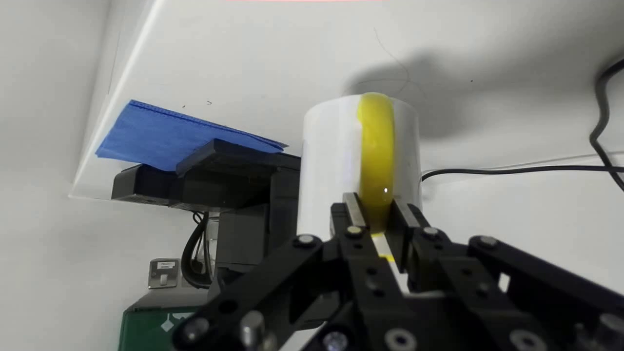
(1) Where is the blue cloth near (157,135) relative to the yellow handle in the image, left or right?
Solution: Left.
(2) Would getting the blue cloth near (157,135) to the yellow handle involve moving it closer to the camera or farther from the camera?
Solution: Closer.
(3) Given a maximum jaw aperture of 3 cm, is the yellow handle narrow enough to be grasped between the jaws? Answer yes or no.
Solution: Yes.
